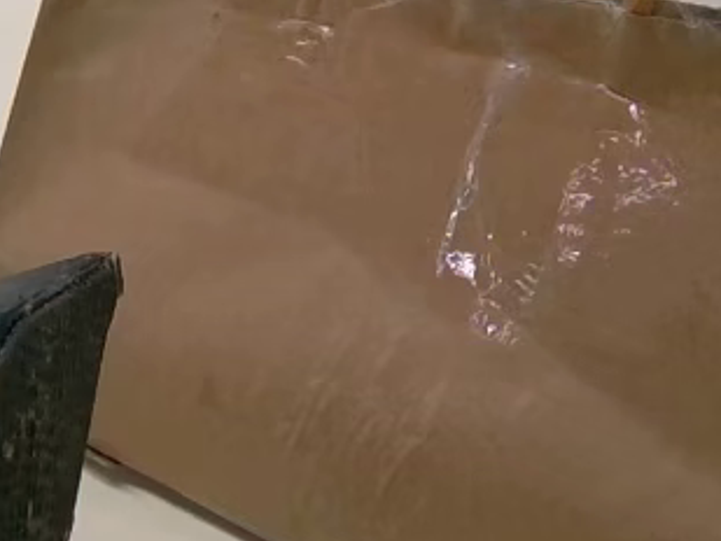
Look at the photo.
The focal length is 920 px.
Between point column 523, row 115 and point column 682, row 528, how far is it in m? Reply in plain English.
Answer: They're about 0.085 meters apart.
What's the camera's distance to point column 295, row 299 in m? Reply in plain English.
Answer: About 0.203 meters.
Estimate the distance between the camera and point column 47, row 208. I need it in m. Reply in plain English.
Answer: The camera is 0.228 meters from point column 47, row 208.
Quick one: point column 523, row 115 nearer the lens than point column 17, row 306? Write 1 for yes and 0 for no.
Answer: 0
Quick sanity check: point column 682, row 528 more than 0.4 meters out from the camera? Write 1 for yes and 0 for no.
Answer: 0
Please determine how far apart point column 295, row 299 and point column 47, row 208 are. I need it in m. Reply in plain English.
Answer: ~0.072 meters
So how far away from us is point column 318, row 528 in this picture in m? Reply in plain English.
Answer: 0.205 meters from the camera.
Work out how far point column 626, row 103 is from the camera's viewpoint. I need it in m. Reply in plain English.
Answer: About 0.183 meters.
